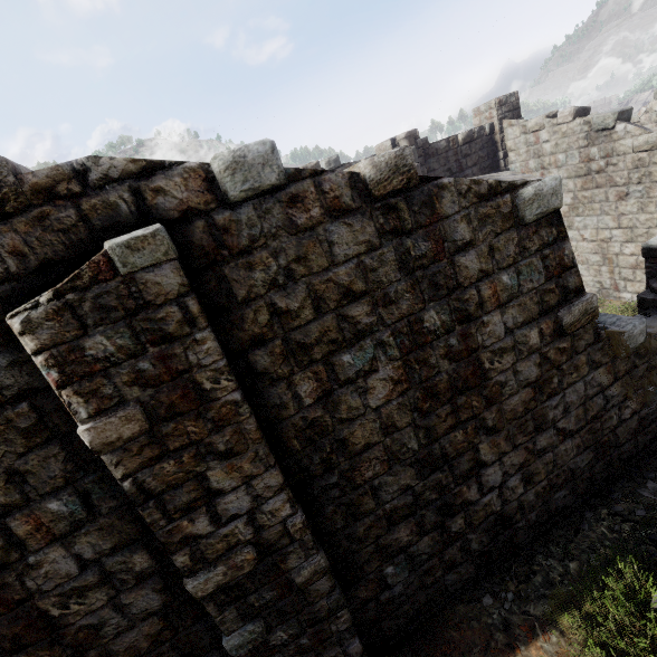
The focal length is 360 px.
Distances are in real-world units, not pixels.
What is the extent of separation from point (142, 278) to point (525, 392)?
5.36m

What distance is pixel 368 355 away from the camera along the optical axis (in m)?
4.35

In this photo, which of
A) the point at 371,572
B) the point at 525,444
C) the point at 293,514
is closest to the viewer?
the point at 293,514

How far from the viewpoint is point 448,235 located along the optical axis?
4344 mm

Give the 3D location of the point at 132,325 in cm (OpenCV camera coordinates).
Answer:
(-165, -3, 303)

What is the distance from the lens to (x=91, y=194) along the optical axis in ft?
9.96

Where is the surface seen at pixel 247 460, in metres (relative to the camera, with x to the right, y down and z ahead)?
(-0.82, 1.34, 3.68)

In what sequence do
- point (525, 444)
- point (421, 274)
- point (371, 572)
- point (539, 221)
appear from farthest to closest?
point (525, 444)
point (371, 572)
point (539, 221)
point (421, 274)

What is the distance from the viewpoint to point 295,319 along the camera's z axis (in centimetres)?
392

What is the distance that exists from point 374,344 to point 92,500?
11.0 ft

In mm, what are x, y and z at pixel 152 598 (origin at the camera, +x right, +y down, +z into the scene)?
(-1967, 3014, 4125)

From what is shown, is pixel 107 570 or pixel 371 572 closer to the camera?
pixel 107 570

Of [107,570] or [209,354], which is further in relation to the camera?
[107,570]

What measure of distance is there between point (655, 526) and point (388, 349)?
5.66 m

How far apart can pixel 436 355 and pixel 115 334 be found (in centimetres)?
363

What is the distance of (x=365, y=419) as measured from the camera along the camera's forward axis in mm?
4551

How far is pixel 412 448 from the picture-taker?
493 cm

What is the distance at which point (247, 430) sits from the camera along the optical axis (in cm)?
360

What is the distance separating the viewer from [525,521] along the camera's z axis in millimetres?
6146

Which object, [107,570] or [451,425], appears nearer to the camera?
[107,570]

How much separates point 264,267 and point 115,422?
194 cm

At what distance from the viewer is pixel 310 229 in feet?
12.3

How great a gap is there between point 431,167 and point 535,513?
41.4 ft
